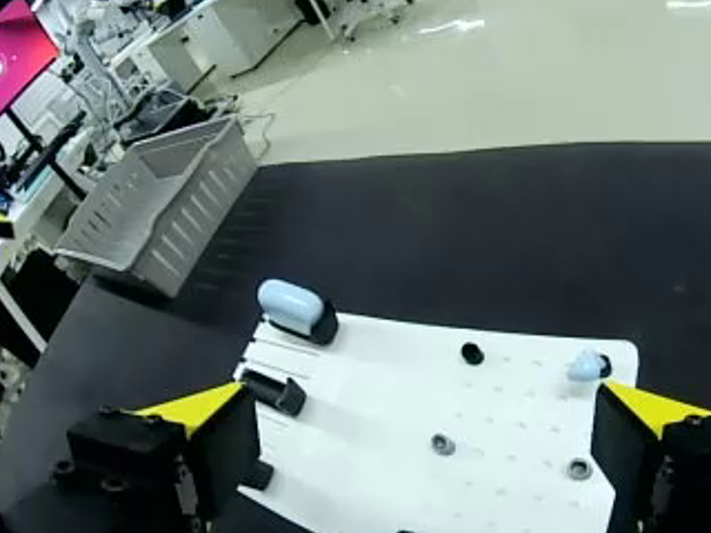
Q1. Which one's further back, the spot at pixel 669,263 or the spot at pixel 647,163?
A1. the spot at pixel 647,163

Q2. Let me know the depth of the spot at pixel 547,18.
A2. 202.5 cm

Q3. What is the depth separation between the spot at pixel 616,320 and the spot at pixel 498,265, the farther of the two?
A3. 7.2 cm

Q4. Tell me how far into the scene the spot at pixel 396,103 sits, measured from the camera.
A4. 215.9 cm

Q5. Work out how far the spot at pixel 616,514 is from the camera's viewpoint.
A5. 18.6 cm

